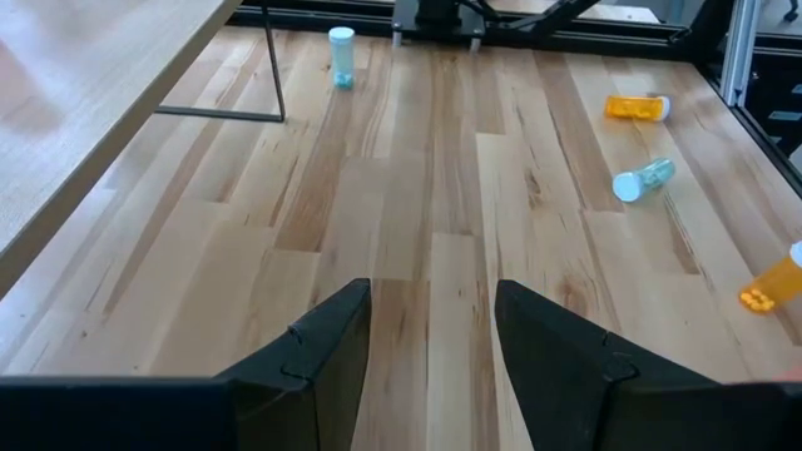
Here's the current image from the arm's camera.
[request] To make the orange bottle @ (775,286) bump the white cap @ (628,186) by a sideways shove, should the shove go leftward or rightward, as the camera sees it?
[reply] leftward
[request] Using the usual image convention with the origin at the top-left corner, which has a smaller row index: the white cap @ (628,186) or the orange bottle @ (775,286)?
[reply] the white cap
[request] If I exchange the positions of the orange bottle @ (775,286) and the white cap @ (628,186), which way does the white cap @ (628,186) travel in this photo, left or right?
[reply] right
